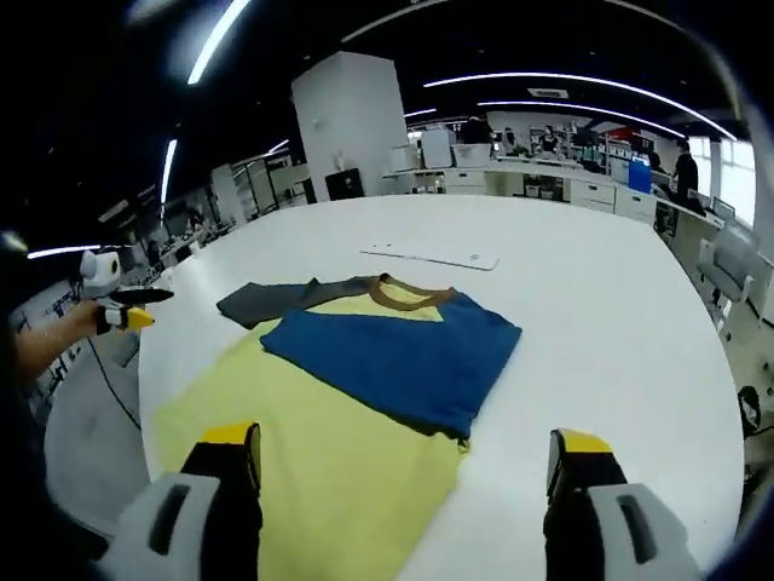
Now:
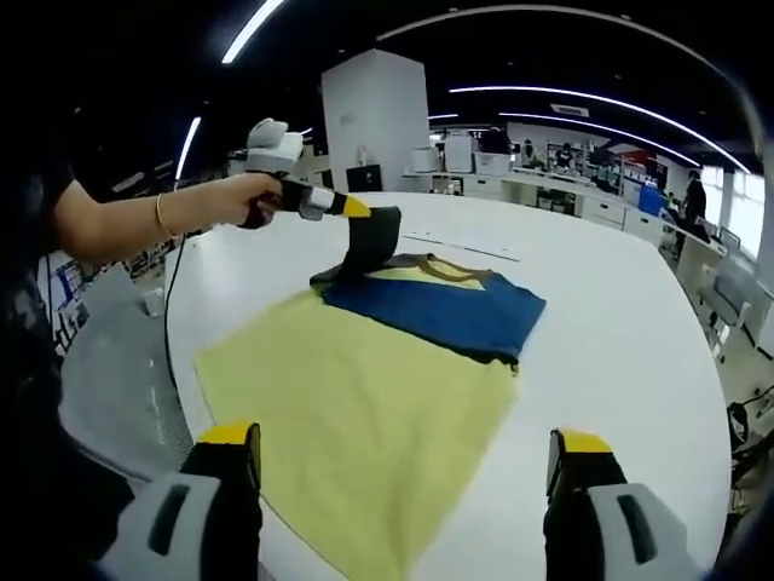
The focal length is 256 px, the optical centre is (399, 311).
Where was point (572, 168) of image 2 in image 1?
[557, 152]
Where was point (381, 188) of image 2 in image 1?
[362, 192]
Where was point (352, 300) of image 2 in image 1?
[290, 346]
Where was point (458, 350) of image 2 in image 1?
[396, 417]
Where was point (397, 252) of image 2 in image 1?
[348, 275]
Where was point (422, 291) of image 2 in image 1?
[366, 329]
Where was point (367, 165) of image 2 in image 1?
[345, 170]
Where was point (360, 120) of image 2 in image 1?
[334, 125]
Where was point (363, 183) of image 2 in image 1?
[343, 189]
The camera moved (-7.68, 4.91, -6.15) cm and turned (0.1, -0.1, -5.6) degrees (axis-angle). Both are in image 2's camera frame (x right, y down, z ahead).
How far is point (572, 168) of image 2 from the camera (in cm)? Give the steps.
Match in image 1: (557, 152)
Lens distortion: too large to triangulate
Depth ≈ 386.3 cm
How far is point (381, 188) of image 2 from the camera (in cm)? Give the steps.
Match in image 1: (362, 192)
Lens distortion: too large to triangulate
Depth ≈ 261.7 cm
